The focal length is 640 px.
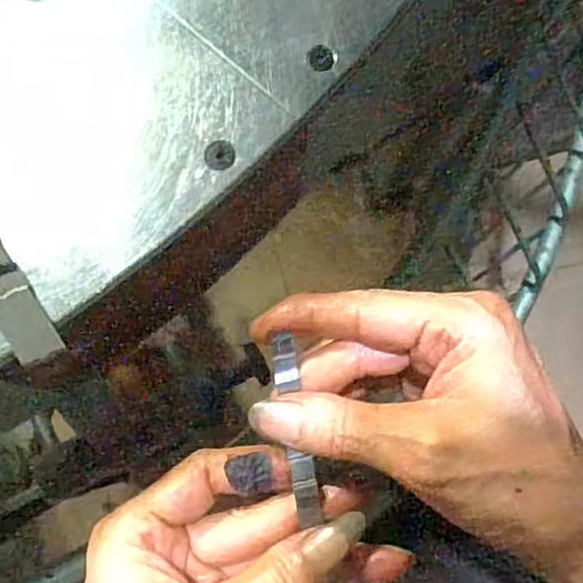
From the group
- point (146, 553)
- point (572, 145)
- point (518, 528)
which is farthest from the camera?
point (572, 145)

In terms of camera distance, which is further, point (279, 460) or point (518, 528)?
point (279, 460)

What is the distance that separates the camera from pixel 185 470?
0.248 m

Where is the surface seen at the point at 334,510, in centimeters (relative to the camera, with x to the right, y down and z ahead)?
(1.7, 8.6, 25.0)

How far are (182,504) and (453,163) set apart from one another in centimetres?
57.3

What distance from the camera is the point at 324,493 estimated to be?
0.831 feet

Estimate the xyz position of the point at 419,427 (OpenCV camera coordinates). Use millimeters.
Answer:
(43, 46, 219)

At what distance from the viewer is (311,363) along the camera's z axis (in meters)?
0.250

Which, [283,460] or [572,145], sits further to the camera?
[572,145]

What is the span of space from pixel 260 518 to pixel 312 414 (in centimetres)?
5.0

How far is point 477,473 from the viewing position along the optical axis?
212mm

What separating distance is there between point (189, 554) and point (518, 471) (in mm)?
128

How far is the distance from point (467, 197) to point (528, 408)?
0.545 meters

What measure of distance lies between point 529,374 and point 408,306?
47 mm

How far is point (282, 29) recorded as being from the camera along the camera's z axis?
25.0cm

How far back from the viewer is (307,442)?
23.8 centimetres

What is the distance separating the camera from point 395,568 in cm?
25.1

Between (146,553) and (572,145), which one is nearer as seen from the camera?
(146,553)

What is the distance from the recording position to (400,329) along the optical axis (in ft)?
0.761

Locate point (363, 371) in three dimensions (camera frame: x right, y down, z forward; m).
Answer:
(0.028, 0.031, 0.251)

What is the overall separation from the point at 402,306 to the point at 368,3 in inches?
4.71

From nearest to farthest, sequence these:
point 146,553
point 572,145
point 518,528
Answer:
point 518,528, point 146,553, point 572,145

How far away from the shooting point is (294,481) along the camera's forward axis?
24.8 centimetres
